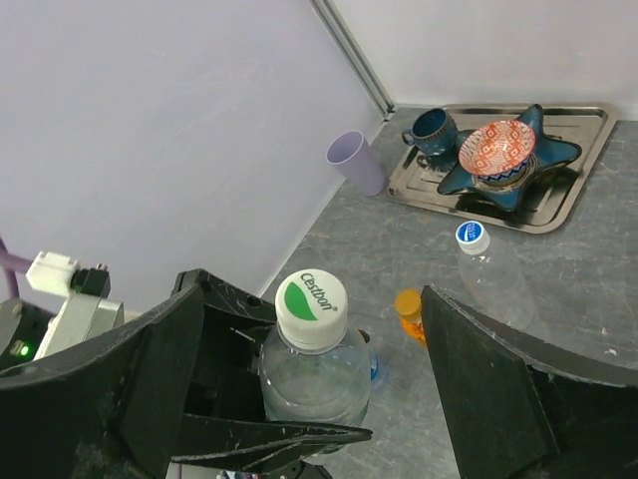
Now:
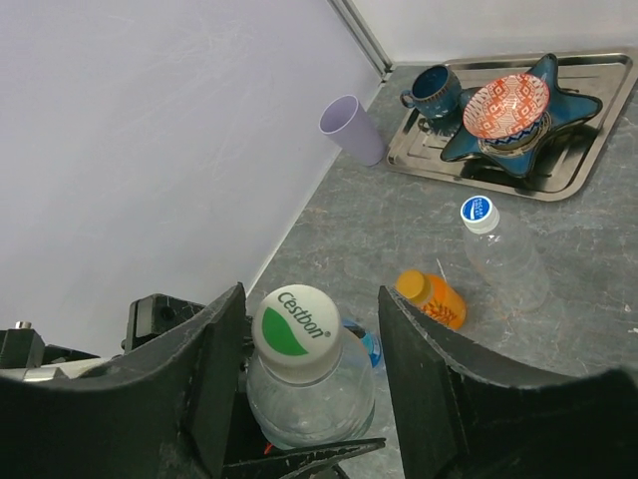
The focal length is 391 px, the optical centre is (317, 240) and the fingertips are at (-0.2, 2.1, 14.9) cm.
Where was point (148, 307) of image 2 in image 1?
[191, 278]
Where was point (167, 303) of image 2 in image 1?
[208, 278]
